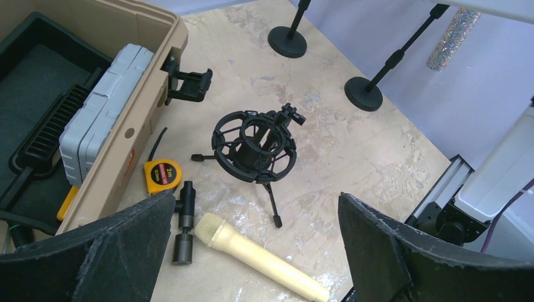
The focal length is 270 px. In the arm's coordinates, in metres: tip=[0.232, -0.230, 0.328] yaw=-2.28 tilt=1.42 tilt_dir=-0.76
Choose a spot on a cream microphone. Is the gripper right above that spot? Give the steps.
Cream microphone: pixel (216, 233)
Spot straight below the gripper: (206, 279)
Error right in the picture ≈ 0.004 m
Error up in the picture ≈ 0.056 m
Picture right, in the arm's axes = (cos(yaw), sin(yaw)) = (cos(-2.28), sin(-2.28)) = (-0.651, -0.759)
Picture up, in the arm's axes = (-sin(yaw), cos(yaw)) = (0.759, -0.651)
Move = error right * picture right + error up * picture up = 0.004 * (-0.651, -0.759) + 0.056 * (0.759, -0.651) = (0.040, -0.039) m
New position = tip + move = (0.232, -0.230) + (0.040, -0.039) = (0.272, -0.269) m
Length of the move = sqrt(0.040^2 + (-0.039)^2) = 0.056 m
Lined up (within 0.02 m)? 0.056 >= 0.02, so no
